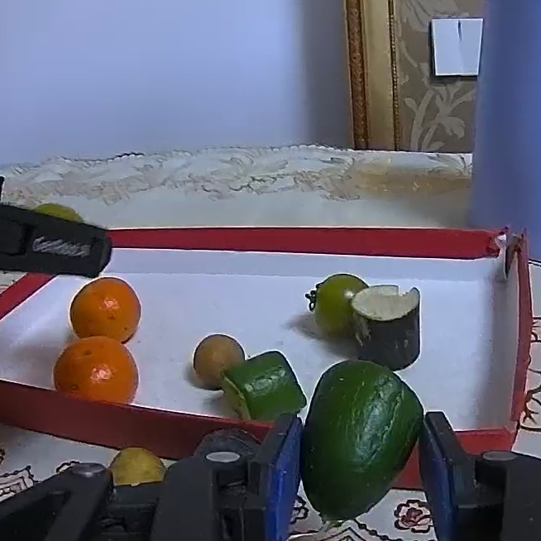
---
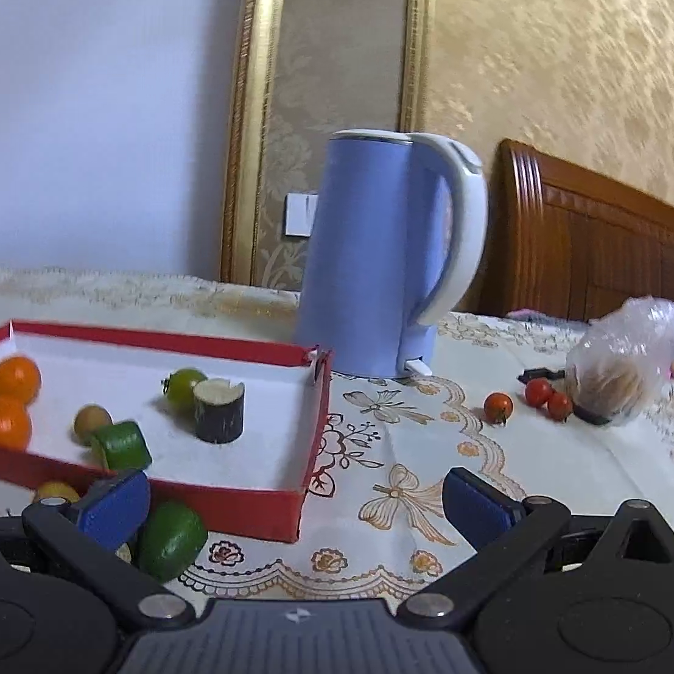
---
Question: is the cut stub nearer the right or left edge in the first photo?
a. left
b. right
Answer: b

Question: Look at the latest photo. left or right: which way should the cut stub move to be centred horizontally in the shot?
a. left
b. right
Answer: b

